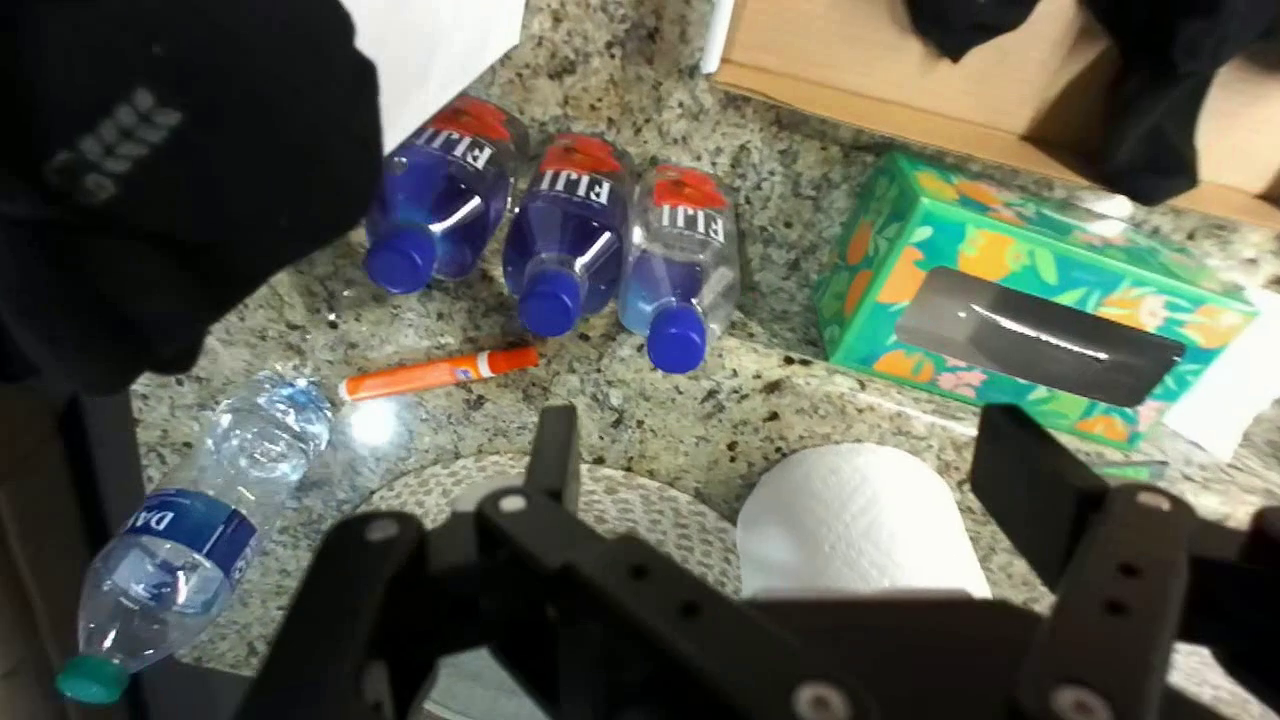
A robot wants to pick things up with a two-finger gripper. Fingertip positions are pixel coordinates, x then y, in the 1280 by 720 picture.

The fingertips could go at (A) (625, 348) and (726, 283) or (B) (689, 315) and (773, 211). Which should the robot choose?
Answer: A

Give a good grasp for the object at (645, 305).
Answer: [[498, 267], [609, 309]]

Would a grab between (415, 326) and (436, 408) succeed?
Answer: Yes

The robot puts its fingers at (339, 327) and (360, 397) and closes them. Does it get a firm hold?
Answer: No

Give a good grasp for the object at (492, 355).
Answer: [[427, 342], [451, 389]]

